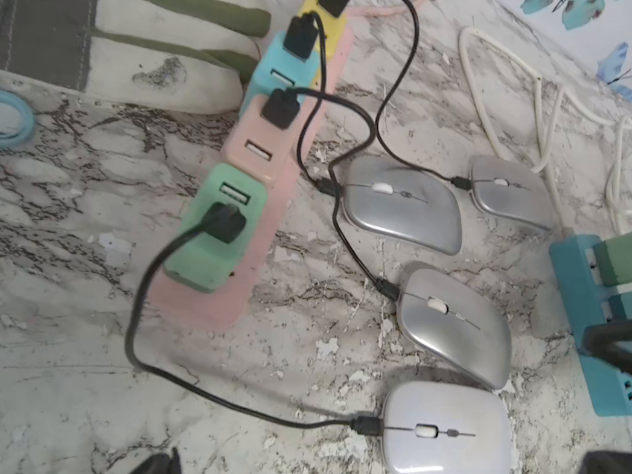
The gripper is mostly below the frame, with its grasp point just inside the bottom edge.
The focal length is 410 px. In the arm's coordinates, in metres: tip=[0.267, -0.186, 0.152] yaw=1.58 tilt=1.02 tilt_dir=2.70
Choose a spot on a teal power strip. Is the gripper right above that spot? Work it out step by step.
Teal power strip: pixel (612, 390)
Going straight down, the gripper lands at: (207, 447)
Gap right in the image: about 0.339 m
Gap up in the image: about 0.035 m
Image right, in the arm's axes = (cos(yaw), sin(yaw)) = (cos(1.58), sin(1.58)) = (-0.009, 1.000)
Image up, in the arm's axes = (-sin(yaw), cos(yaw)) = (-1.000, -0.009)
Move = gap right * image right + gap up * image up = 0.339 * (-0.009, 1.000) + 0.035 * (-1.000, -0.009) = (-0.038, 0.339) m
Goal = tip + move = (0.267, -0.186) + (-0.038, 0.339) = (0.229, 0.153) m
Distance to move = sqrt((-0.038)^2 + 0.339^2) = 0.341 m
Lined up (within 0.02 m)? 0.341 >= 0.02, so no
